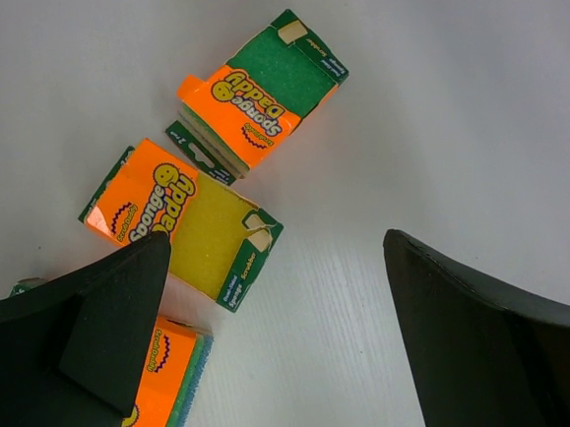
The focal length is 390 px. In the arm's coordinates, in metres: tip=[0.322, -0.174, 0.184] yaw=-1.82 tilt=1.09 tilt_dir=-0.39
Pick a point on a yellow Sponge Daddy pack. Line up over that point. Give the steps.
Yellow Sponge Daddy pack: at (222, 235)
Spot straight below the gripper: (234, 253)
Gap right in the image ≈ -0.008 m
Gap up in the image ≈ 0.012 m
Image right, in the arm's axes = (cos(yaw), sin(yaw)) = (cos(-1.82), sin(-1.82)) = (-0.247, -0.969)
Image up, in the arm's axes = (-sin(yaw), cos(yaw)) = (0.969, -0.247)
Move = gap right × image right + gap up × image up = -0.008 × (-0.247, -0.969) + 0.012 × (0.969, -0.247) = (0.014, 0.005) m
Target = tip + move = (0.322, -0.174) + (0.014, 0.005) = (0.336, -0.169) m
Length of the move = √(0.014² + 0.005²) = 0.015 m
Lined up before moving (within 0.02 m)? 0.015 < 0.02, so yes
